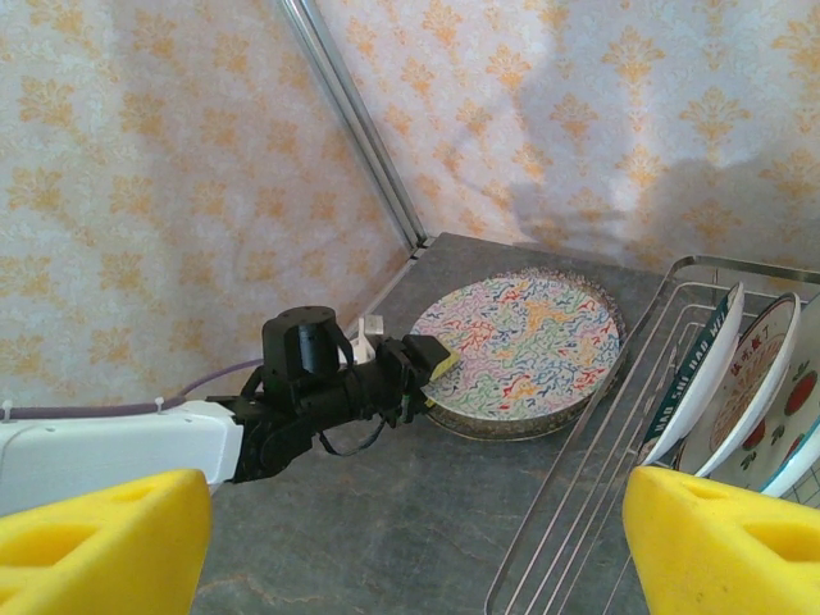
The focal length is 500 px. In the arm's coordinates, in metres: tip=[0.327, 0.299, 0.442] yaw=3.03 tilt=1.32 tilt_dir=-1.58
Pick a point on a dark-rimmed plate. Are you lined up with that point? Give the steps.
Dark-rimmed plate: at (702, 372)
Going straight down, the gripper lands: below the picture
Offset right in the picture ≈ 0.120 m
Offset up in the picture ≈ 0.181 m
Picture right, in the arm's axes = (cos(yaw), sin(yaw)) = (cos(3.03), sin(3.03)) = (-0.994, 0.111)
Picture up, in the arm's axes = (-sin(yaw), cos(yaw)) = (-0.111, -0.994)
Move = offset right × picture right + offset up × picture up = 0.120 × (-0.994, 0.111) + 0.181 × (-0.111, -0.994) = (-0.139, -0.167) m
Target = tip + move = (0.327, 0.299) + (-0.139, -0.167) = (0.188, 0.132) m
Length of the move = √((-0.139)² + (-0.167)²) = 0.217 m
Lined up (within 0.02 m)? 0.217 ≥ 0.02, so no
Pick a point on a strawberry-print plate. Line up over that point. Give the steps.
Strawberry-print plate: at (769, 372)
Going straight down, the gripper lands: below the picture
Offset right in the picture ≈ 0.155 m
Offset up in the picture ≈ 0.167 m
Picture right, in the arm's axes = (cos(yaw), sin(yaw)) = (cos(3.03), sin(3.03)) = (-0.994, 0.111)
Picture up, in the arm's axes = (-sin(yaw), cos(yaw)) = (-0.111, -0.994)
Move = offset right × picture right + offset up × picture up = 0.155 × (-0.994, 0.111) + 0.167 × (-0.111, -0.994) = (-0.173, -0.149) m
Target = tip + move = (0.327, 0.299) + (-0.173, -0.149) = (0.154, 0.150) m
Length of the move = √((-0.173)² + (-0.149)²) = 0.228 m
Lined up before the move (within 0.02 m)? 0.228 ≥ 0.02, so no
